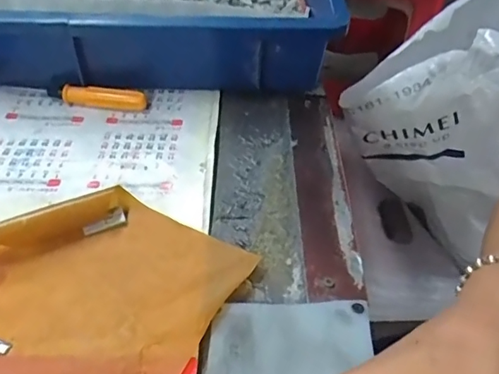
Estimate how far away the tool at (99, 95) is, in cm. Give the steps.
Edge pixels: (60, 94), (148, 102)
Physical size parallel to the image plane ~ 7.4 cm
Apparent size = sqrt((148 - 60)**2 + (102 - 94)**2) = 88 px
Focal length ~ 500 px
Depth = focal length * physical size / apparent size = 500 * 7.4 / 88 = 42.0 cm
